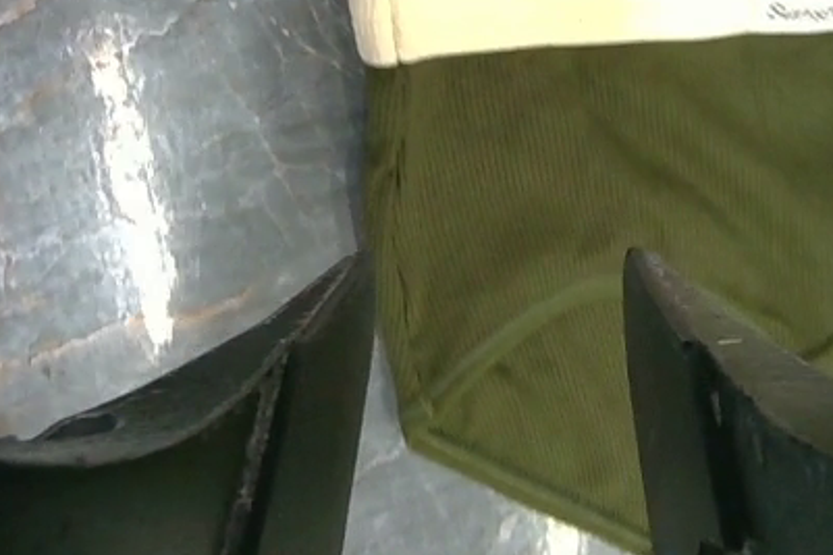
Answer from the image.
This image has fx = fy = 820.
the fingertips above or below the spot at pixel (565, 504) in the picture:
above
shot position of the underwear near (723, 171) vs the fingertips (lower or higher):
higher
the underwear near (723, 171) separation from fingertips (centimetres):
13.5
